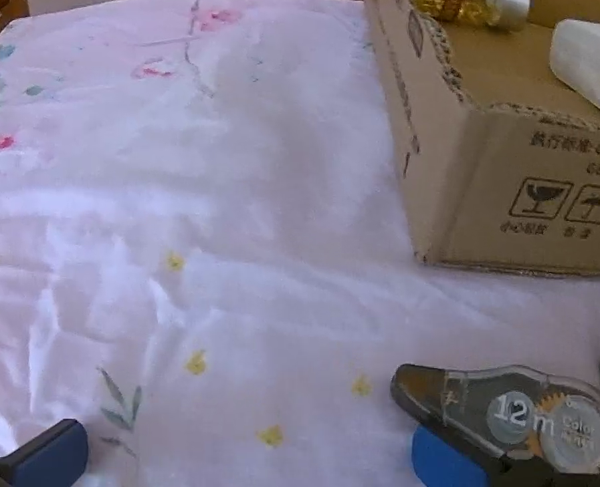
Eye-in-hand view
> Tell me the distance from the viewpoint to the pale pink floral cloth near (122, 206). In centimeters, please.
Roughly 20 cm.
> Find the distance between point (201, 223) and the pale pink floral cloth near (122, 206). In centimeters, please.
About 4 cm.
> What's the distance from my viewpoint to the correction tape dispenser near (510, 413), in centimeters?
Roughly 15 cm from the viewpoint.
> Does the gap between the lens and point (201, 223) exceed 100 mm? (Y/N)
Y.
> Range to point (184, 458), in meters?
0.14 m, roughly.
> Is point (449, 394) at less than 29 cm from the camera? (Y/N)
Y.
